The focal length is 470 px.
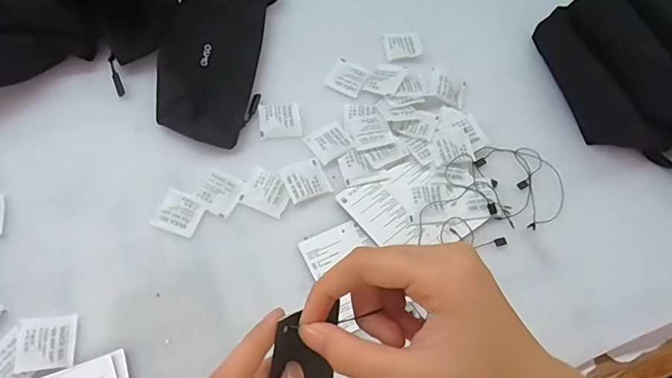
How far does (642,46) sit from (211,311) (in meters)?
0.480

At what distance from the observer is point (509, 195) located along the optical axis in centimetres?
45.7

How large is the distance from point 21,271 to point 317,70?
1.100 ft

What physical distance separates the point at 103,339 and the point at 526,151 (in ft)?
1.396

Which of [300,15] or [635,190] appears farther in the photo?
[300,15]

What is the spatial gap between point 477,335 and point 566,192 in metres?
0.322

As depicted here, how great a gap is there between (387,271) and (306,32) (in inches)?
15.46

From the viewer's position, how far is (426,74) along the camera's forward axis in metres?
0.509

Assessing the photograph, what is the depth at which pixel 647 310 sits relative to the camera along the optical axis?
42.4 cm

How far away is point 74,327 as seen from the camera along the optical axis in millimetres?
377

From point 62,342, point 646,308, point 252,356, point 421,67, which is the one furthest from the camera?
point 421,67

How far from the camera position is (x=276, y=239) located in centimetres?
42.3

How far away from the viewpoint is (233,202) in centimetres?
43.4

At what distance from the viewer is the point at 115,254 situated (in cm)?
40.8

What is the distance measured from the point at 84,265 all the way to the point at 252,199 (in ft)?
0.499

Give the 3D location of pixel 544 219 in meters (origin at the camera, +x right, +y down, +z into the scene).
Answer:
(0.199, 0.029, 0.447)

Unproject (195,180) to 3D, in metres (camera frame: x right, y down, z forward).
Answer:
(-0.131, -0.008, 0.439)

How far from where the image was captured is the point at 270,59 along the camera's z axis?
0.506m

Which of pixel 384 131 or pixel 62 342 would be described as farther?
pixel 384 131

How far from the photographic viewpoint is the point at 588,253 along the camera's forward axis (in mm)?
443

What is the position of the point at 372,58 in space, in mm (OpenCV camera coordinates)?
(40, -144, 518)

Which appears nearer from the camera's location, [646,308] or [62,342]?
[62,342]

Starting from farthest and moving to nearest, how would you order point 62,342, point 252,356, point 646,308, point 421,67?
point 421,67 > point 646,308 > point 62,342 > point 252,356
